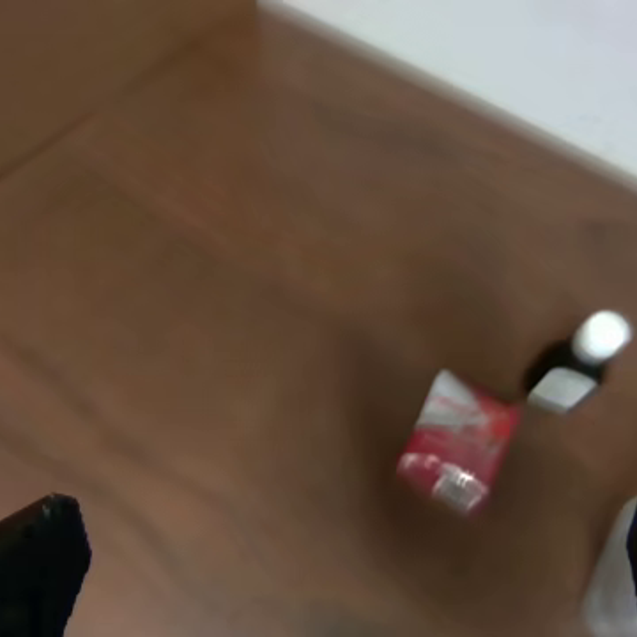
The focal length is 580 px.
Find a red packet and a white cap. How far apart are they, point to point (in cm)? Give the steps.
Red packet: at (468, 423), depth ≈ 44.5 cm
White cap: at (600, 337), depth ≈ 40.6 cm
Difference in the image plane ≈ 11.0 cm
Depth difference = 44.5 - 40.6 = 3.9 cm
Straight-line distance = √(difference in the image plane² + depth difference²) = √(11.0² + 3.9²) = 11.7 cm
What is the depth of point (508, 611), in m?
0.412
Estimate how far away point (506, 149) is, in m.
0.655
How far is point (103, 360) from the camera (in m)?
0.485
